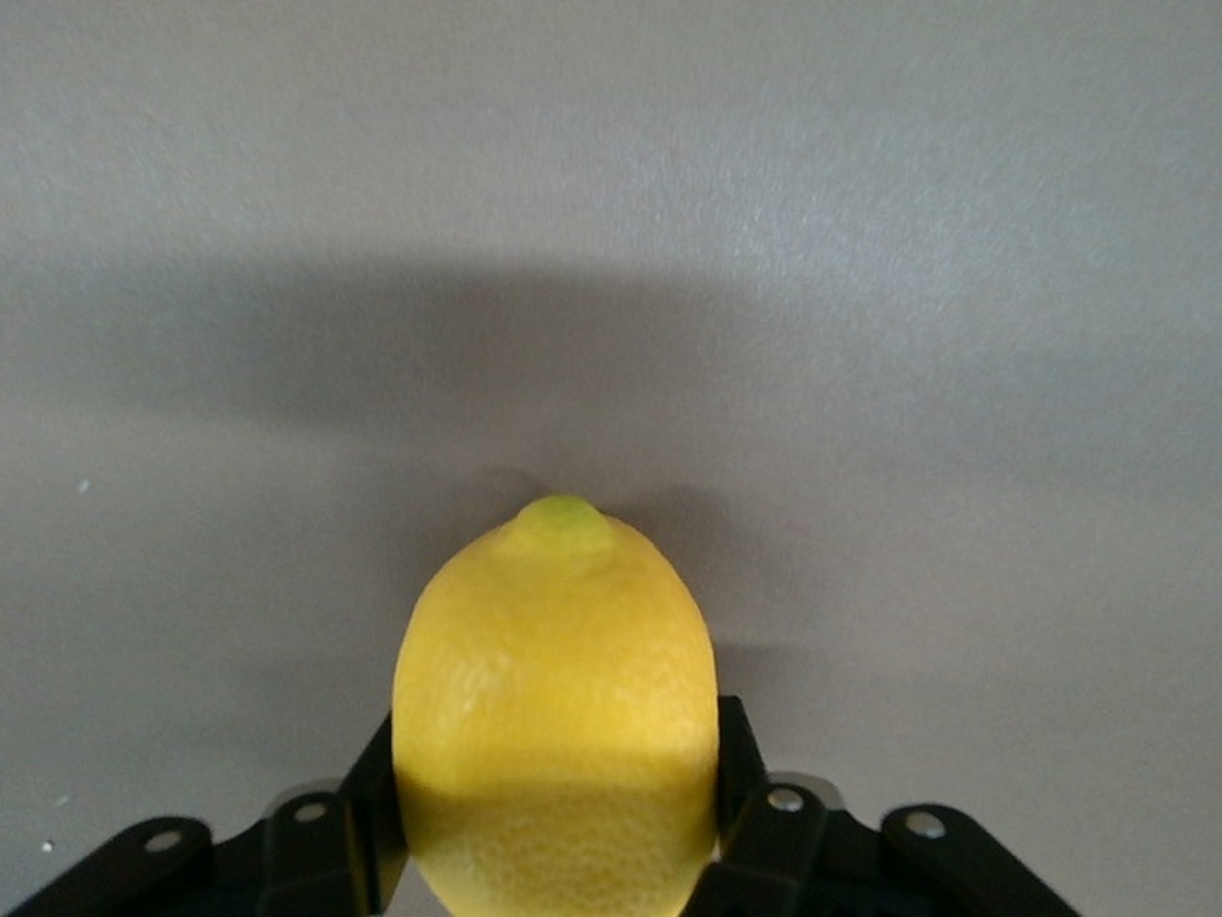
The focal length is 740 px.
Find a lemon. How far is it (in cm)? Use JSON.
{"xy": [554, 711], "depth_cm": 11.5}
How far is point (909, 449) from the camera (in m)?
0.156
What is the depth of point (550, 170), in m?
0.145
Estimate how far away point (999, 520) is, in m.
0.158
